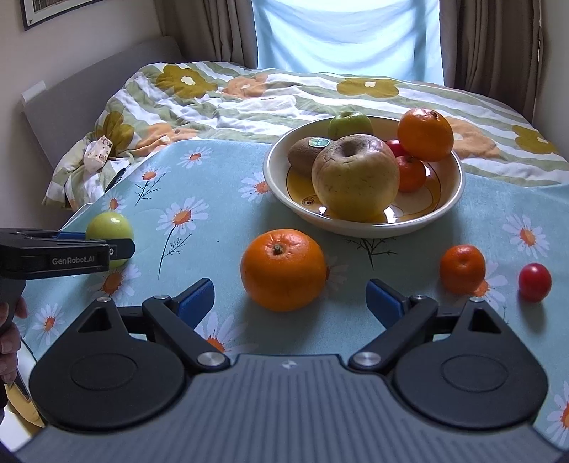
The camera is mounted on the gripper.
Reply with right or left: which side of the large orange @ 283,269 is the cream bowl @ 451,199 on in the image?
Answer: Right
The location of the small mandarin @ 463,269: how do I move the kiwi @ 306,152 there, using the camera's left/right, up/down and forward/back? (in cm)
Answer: Right: 10.2 centimetres / down: 10.0 centimetres / back: 10.5 centimetres
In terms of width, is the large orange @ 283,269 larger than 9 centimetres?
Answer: No
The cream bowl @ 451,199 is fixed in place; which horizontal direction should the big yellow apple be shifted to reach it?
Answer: Right
